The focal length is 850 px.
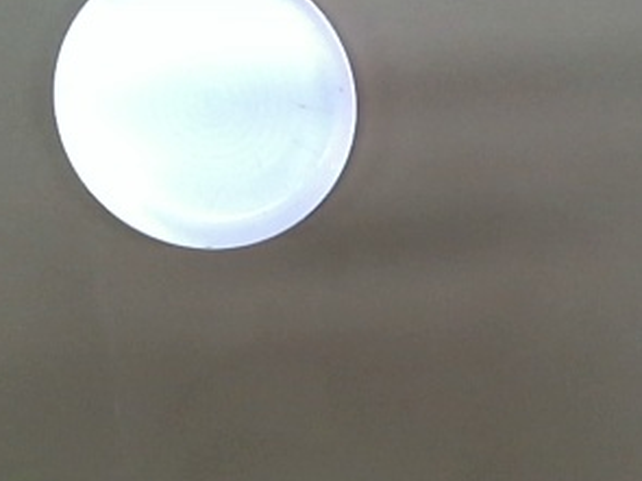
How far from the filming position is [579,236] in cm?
56.0

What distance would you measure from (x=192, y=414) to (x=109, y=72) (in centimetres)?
25.0

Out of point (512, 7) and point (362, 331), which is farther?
point (362, 331)

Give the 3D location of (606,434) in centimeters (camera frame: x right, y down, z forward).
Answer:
(21.0, 14.2, 61.5)

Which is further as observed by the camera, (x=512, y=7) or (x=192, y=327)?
(x=192, y=327)

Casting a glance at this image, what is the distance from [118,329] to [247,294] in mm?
94

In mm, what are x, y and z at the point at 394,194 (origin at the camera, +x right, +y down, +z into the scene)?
(49, -30, 554)

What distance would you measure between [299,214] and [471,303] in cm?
13.7

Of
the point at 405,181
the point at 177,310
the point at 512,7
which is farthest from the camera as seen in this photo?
the point at 177,310

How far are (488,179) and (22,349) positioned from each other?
1.127ft

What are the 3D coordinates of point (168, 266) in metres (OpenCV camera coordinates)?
(-0.102, 0.017, 0.577)

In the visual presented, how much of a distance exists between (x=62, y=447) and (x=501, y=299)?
0.34m

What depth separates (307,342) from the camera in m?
0.59

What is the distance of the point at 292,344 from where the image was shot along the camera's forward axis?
0.59m

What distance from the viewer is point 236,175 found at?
547 mm

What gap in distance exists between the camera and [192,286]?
0.58 metres

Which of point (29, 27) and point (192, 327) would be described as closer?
point (29, 27)

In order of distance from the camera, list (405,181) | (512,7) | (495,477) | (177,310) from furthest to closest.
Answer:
(495,477) → (177,310) → (405,181) → (512,7)

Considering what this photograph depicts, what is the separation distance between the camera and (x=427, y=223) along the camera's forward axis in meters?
0.56

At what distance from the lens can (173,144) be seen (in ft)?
1.78

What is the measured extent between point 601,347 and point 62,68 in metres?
0.41

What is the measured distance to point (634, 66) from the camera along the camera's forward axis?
0.52 meters

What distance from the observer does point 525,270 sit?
570 millimetres
